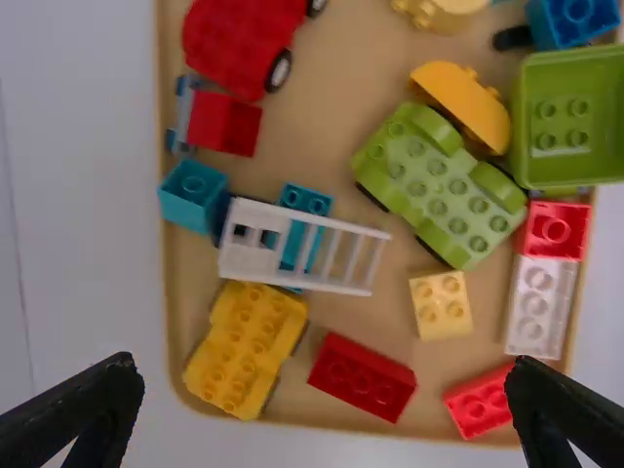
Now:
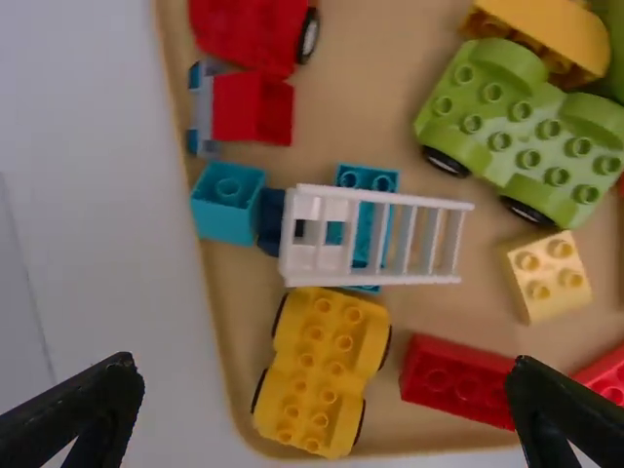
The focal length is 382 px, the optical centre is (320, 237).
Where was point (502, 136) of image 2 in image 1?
[420, 185]
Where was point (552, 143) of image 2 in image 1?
[458, 199]
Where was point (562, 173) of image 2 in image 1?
[463, 224]
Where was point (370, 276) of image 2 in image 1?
[293, 279]
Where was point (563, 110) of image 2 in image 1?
[471, 174]
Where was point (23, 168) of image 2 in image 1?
[24, 131]
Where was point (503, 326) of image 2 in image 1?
[402, 338]
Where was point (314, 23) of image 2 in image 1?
[285, 62]
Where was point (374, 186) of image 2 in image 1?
[310, 207]
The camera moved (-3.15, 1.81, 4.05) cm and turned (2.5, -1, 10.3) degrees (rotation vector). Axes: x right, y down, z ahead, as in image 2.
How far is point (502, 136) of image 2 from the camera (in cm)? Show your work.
In image 1: (420, 185)
Lens distortion: small
With the camera's turn undone = (420, 185) rotated by (-2.5, 1, -10.3) degrees = (417, 184)
Parallax in x = 417 - 502 = -85 px
Pixels from centre = 417 - 320 = 97 px
Depth = (focal length × move right - pixels from centre × move ahead) / parallax = (382 × (-3.15) - 97 × 4.05) / (-85) = (-1203.3 - 392.85) / (-85) = -1596.15 / (-85) = 18.8 cm
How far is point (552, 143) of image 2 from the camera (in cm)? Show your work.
In image 1: (458, 199)
Lens distortion: small
With the camera's turn undone = (458, 199) rotated by (-2.5, 1, -10.3) degrees = (457, 191)
Parallax in x = 457 - 552 = -95 px
Pixels from centre = 457 - 320 = 137 px
Depth = (focal length × move right - pixels from centre × move ahead) / parallax = (382 × (-3.15) - 137 × 4.05) / (-95) = (-1203.3 - 554.85) / (-95) = -1758.15 / (-95) = 18.5 cm
